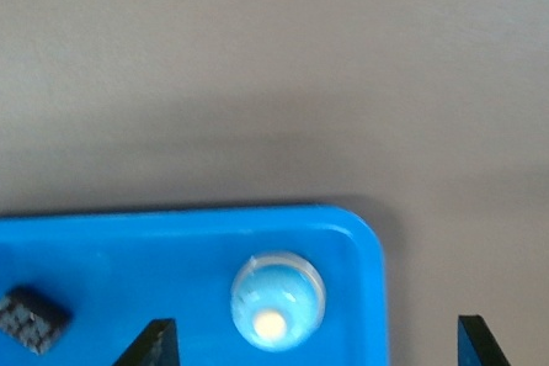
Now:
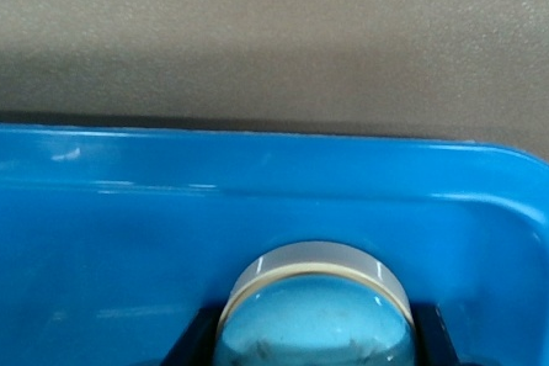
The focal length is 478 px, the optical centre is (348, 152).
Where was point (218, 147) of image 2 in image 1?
[228, 217]
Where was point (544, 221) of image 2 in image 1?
[352, 235]
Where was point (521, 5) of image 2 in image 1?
[349, 144]
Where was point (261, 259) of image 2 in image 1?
[252, 259]
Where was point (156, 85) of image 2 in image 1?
[202, 189]
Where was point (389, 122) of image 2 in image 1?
[301, 196]
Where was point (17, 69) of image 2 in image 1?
[146, 187]
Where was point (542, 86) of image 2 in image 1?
[363, 176]
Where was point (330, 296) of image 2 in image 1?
[277, 271]
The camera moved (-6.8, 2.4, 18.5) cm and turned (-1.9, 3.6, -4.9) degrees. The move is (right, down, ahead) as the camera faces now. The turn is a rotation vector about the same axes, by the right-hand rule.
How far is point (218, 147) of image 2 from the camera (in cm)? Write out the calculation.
Match in image 1: (228, 217)
Lens distortion: small
With the camera's turn undone = (228, 217) rotated by (1.9, -3.6, 4.9) degrees = (191, 190)
Disparity in y = 190 - 147 = 43 px
Pixels from centre = 190 - 152 = 38 px
Depth = (focal length · move down - pixels from centre · move ahead) / disparity = (478 · 2.4 - 38 · 18.5) / 43 = (1147.2 - 703) / 43 = 444.2 / 43 = 10.3 cm
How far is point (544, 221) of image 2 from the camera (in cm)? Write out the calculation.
Match in image 1: (352, 235)
Lens distortion: small
With the camera's turn undone = (352, 235) rotated by (1.9, -3.6, 4.9) degrees = (316, 218)
Disparity in x = 316 - 544 = -228 px
Pixels from centre = 316 - 348 = -32 px
Depth = (focal length · move right - pixels from centre · move ahead) / disparity = (478 · (-6.8) - (-32) · 18.5) / (-228) = (-3250.4 - (-592)) / (-228) = -2658.4 / (-228) = 11.7 cm
